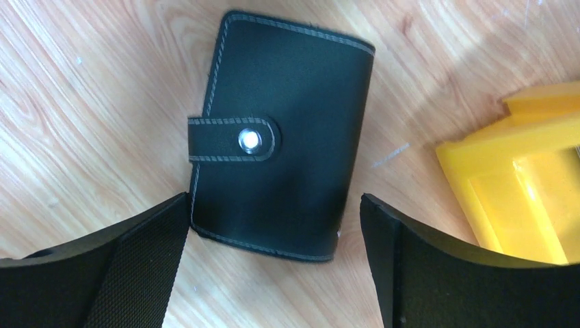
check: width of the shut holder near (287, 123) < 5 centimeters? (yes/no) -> No
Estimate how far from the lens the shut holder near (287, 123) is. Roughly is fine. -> 13 centimeters
